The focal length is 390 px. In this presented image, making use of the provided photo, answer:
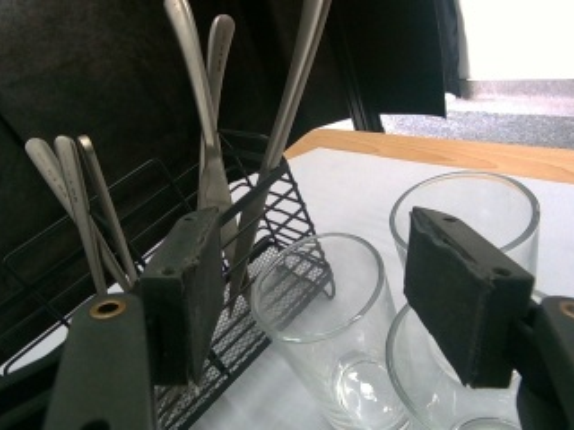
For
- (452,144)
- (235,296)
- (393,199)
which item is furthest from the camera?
(452,144)

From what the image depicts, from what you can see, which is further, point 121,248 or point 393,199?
point 393,199

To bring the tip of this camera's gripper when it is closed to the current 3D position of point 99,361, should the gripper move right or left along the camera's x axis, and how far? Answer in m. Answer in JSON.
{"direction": "left", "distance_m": 0.034}

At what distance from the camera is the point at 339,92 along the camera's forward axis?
4.939 ft

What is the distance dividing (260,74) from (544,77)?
1119 mm

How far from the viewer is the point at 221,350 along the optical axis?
0.858 ft

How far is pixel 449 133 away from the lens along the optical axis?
1.614 m

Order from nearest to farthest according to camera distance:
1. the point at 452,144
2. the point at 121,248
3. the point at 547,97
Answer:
the point at 121,248, the point at 452,144, the point at 547,97

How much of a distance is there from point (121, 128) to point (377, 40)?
86.8 centimetres

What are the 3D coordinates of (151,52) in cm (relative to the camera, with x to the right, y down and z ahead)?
(-36.8, -44.2, 104.7)

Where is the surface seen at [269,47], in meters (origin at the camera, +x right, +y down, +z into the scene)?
(-0.059, -0.572, 1.322)

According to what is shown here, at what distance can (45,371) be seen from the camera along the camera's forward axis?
0.210 feet

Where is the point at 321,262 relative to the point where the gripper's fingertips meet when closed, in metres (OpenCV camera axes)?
(0.011, 0.019, 0.092)

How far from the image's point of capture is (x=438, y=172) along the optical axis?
0.385 meters

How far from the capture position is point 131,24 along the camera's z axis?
0.993 metres

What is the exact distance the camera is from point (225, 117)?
1274mm

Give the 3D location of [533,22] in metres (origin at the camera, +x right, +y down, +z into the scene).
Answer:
(0.912, -0.714, 1.444)

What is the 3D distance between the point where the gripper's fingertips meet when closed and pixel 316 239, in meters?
0.088

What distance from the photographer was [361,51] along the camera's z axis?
1355mm

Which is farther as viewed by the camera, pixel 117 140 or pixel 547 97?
pixel 547 97

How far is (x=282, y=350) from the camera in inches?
6.63

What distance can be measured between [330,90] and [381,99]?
19.3 centimetres

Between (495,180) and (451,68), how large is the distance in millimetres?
1786

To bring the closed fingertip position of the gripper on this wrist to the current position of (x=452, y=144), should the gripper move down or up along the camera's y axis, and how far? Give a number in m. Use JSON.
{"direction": "up", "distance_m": 0.088}

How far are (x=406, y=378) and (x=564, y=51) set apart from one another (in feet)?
5.713

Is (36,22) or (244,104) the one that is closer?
(36,22)

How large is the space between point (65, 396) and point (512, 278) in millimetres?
73
